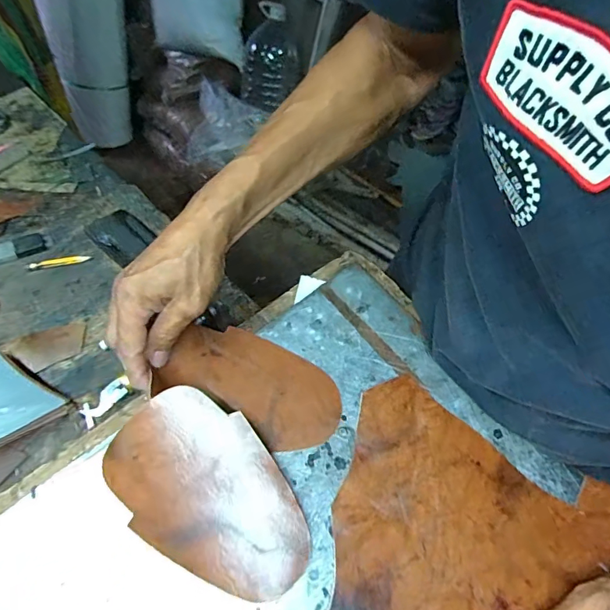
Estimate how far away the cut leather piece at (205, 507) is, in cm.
31.3
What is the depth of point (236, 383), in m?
0.357
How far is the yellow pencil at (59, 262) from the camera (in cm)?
45.9
